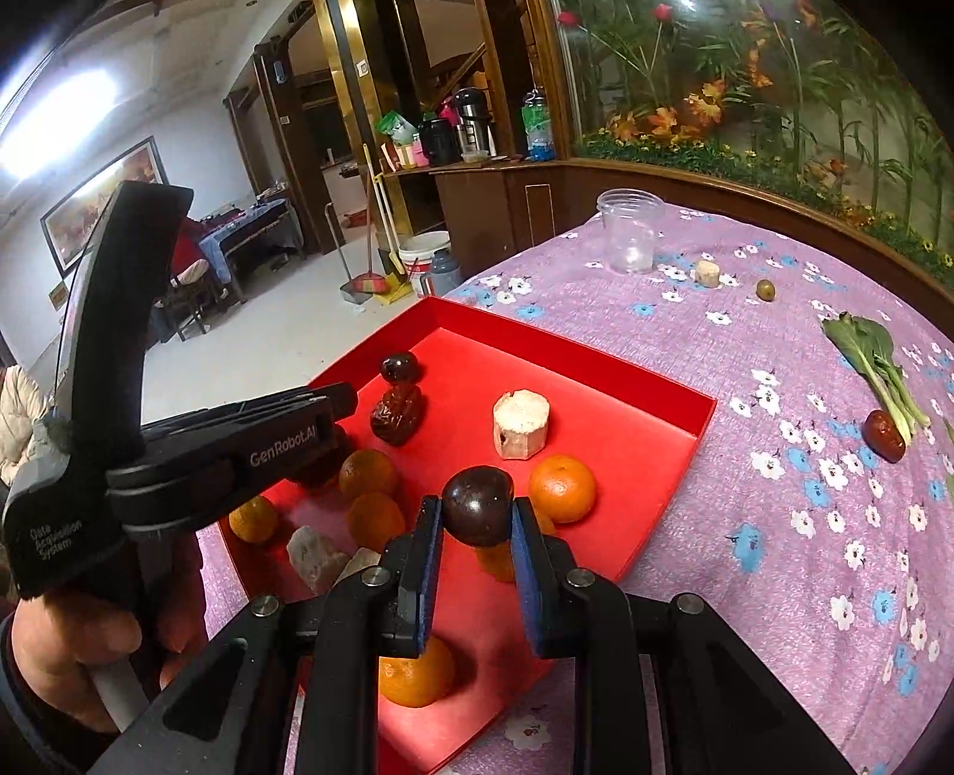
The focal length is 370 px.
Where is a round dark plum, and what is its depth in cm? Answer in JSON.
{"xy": [477, 505], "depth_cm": 11.3}
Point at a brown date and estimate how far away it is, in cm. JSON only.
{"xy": [397, 412], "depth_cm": 22.5}
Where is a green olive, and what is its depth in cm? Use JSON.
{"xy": [765, 290], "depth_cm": 28.9}
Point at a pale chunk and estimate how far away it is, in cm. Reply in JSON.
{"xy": [708, 273], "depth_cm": 31.6}
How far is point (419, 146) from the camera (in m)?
1.404
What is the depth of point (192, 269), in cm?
233.1
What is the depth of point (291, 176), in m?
2.688
